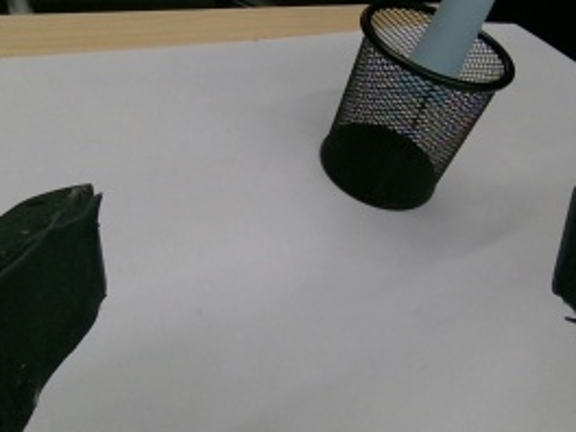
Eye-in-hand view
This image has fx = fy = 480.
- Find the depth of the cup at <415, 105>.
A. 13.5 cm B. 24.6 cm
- B
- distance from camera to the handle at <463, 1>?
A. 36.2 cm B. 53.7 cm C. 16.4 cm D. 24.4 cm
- D
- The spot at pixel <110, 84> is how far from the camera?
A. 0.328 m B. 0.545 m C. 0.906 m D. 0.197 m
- A
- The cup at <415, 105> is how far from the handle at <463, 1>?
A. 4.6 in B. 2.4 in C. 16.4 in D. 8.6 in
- B
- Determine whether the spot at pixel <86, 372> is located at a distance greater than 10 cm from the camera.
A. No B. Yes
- B
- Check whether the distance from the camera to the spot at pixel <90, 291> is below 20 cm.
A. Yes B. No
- A
